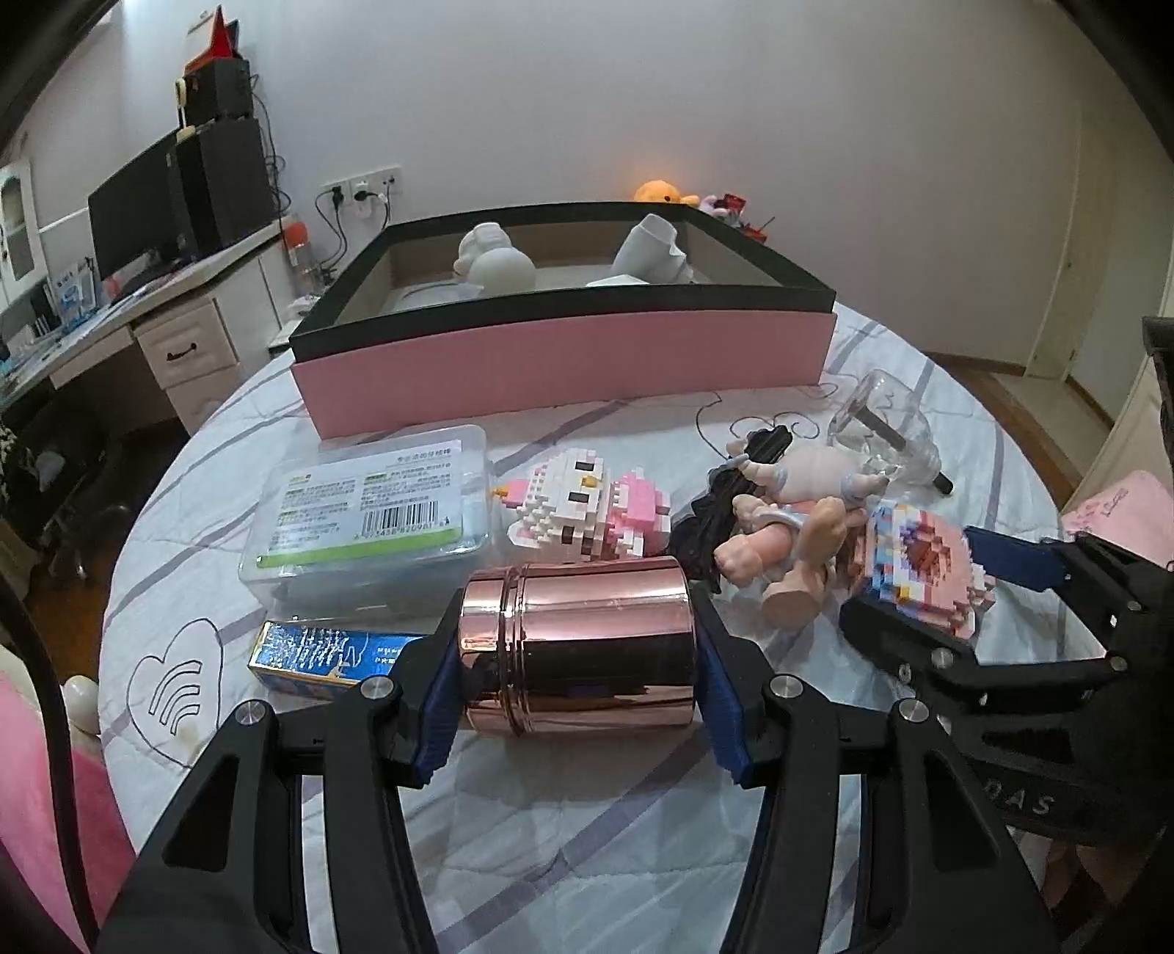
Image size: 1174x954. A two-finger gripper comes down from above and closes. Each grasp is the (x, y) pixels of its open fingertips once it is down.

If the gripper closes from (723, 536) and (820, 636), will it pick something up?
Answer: No

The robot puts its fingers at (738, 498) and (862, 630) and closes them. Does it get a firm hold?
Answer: Yes

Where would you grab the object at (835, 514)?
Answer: [[771, 511], [850, 597]]

